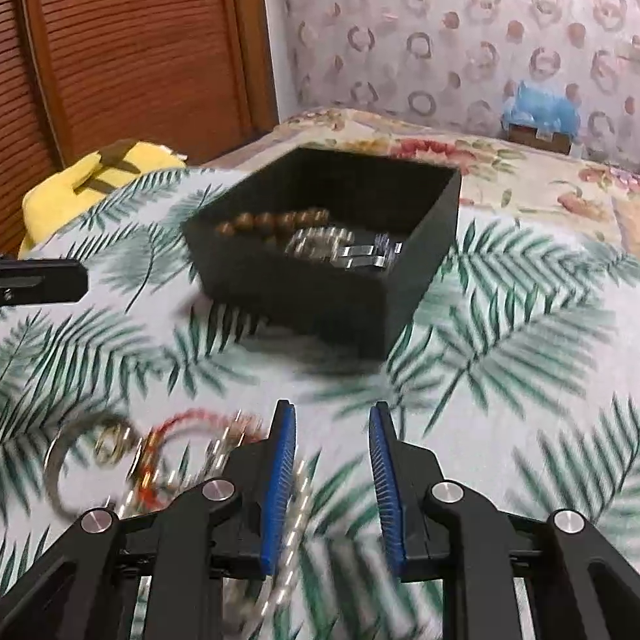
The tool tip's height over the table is 1.7 inches.
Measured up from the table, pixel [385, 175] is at 1.7 inches.
